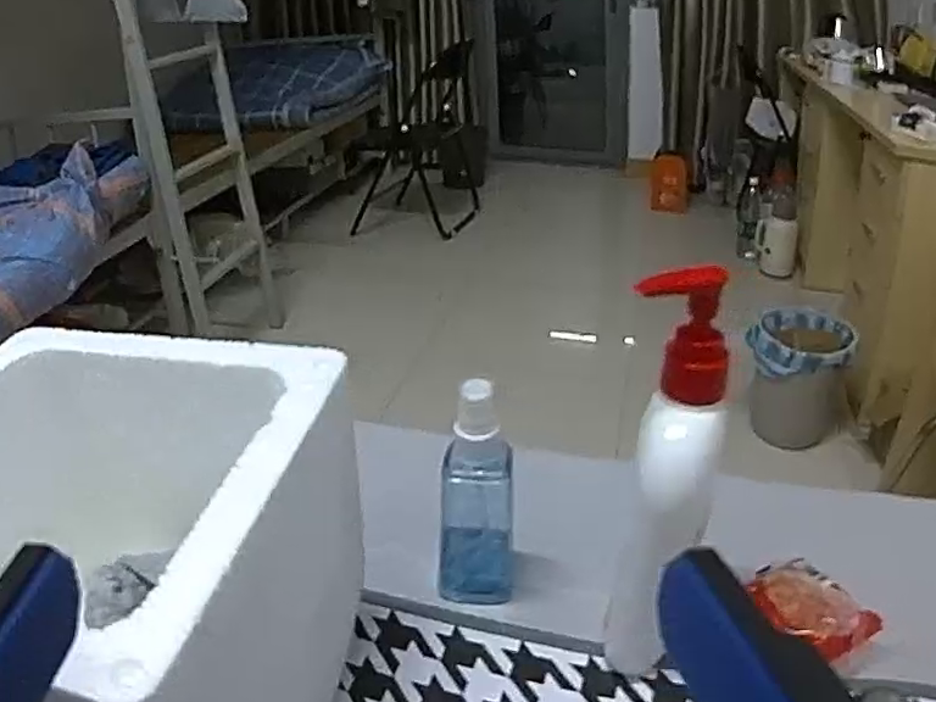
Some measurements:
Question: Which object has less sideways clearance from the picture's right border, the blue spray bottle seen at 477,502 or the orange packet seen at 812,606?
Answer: The orange packet.

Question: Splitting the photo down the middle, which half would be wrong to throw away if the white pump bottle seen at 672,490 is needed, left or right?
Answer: Right.

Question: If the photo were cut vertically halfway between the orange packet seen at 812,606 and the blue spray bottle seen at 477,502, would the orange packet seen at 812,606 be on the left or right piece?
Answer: Right.

